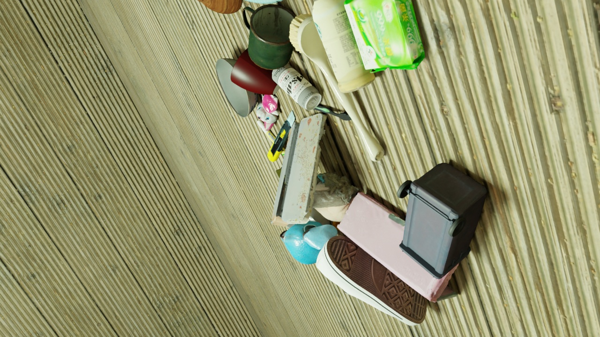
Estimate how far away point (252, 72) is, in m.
0.835
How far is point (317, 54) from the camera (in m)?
0.674
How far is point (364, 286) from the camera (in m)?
0.818
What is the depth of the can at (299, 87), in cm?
81.9
